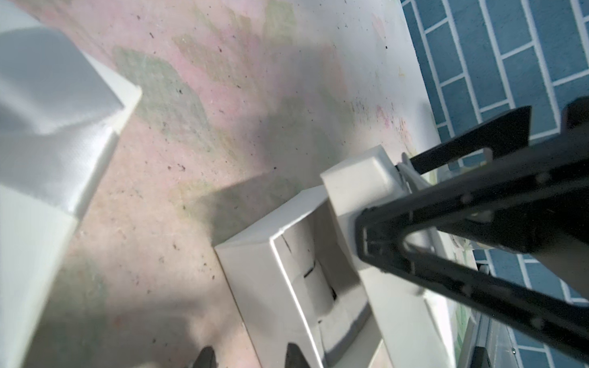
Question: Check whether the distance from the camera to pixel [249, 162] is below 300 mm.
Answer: yes

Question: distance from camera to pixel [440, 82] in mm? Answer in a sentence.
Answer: Pixel [440, 82] has a depth from the camera of 529 mm.

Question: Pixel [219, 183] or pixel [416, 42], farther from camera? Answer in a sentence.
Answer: Of the two, pixel [219, 183] and pixel [416, 42], the farther is pixel [416, 42].

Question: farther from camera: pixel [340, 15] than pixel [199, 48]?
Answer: yes

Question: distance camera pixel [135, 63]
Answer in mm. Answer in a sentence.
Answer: Pixel [135, 63] lies at roughly 97 mm from the camera.

